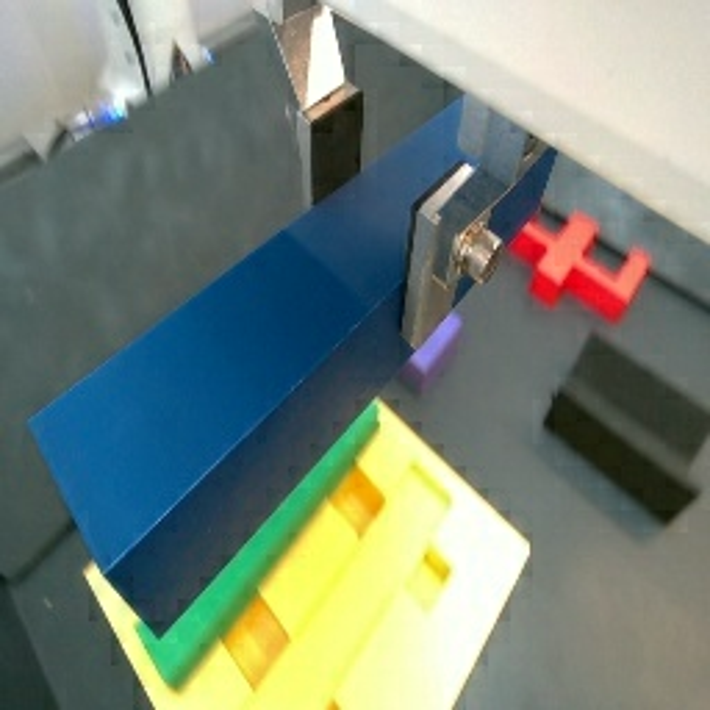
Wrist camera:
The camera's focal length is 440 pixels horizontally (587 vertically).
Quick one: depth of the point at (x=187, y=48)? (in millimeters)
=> about 544 mm
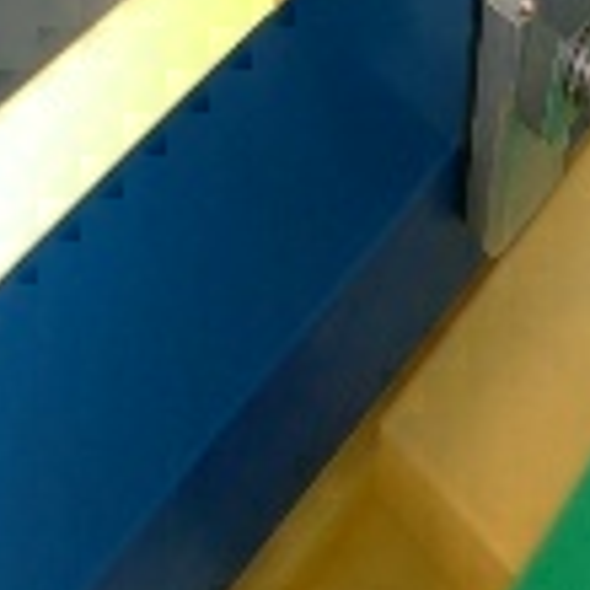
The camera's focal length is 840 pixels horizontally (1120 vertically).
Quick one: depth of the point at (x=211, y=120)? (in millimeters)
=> about 127 mm
